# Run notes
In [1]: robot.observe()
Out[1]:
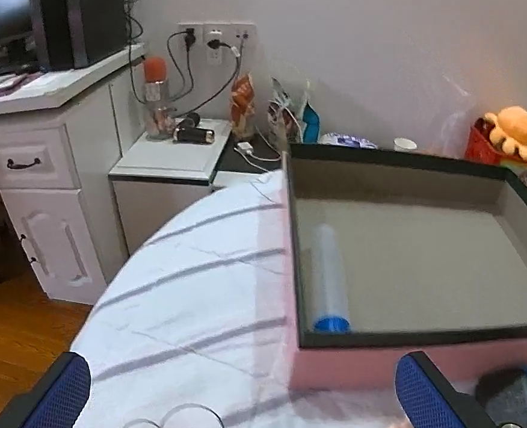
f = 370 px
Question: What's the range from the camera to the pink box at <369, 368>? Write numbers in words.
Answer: twenty centimetres

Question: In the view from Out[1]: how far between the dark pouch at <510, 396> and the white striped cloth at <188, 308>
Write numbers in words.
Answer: twenty-five centimetres

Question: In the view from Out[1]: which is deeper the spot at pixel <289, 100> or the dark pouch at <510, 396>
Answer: the spot at pixel <289, 100>

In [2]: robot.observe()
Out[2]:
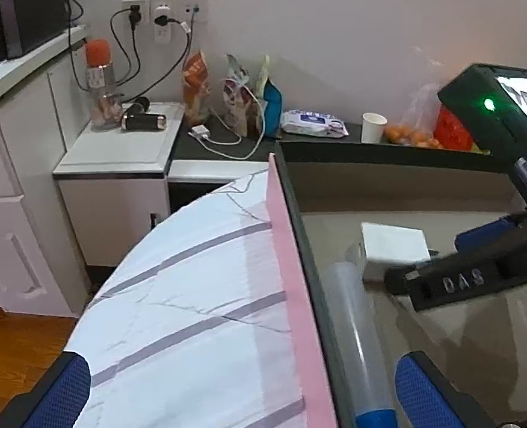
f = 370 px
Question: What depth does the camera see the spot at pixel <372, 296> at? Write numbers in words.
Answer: twenty-four centimetres

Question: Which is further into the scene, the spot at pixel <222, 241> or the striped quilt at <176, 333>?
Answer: the spot at pixel <222, 241>

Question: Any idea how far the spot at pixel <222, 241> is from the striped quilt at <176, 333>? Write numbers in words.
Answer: eight centimetres

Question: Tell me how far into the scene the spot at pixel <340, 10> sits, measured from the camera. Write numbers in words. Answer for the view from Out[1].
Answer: one hundred one centimetres

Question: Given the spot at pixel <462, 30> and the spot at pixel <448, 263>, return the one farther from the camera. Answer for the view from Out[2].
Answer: the spot at pixel <462, 30>

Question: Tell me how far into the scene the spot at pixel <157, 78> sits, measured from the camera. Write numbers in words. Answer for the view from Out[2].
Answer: one hundred six centimetres

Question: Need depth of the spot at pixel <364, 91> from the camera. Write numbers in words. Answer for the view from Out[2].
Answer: one hundred ten centimetres

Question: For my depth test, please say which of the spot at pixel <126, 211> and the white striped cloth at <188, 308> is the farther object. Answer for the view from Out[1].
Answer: the spot at pixel <126, 211>

